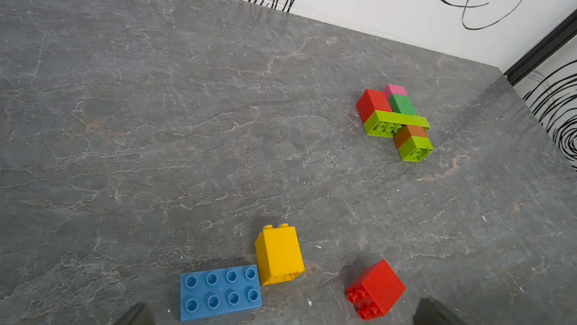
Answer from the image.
- If the yellow brick @ x=279, y=255 were nudged slightly to the right in the image, would the gap between it and the loose red brick @ x=375, y=289 in the photo shrink? Answer in JSON.
- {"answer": "yes"}
- If the arm must grab whichever item is horizontally nearer the right edge of the image, which does it take, the loose red brick @ x=375, y=289 or the blue brick @ x=220, y=292? Answer in JSON.
- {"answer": "the loose red brick"}
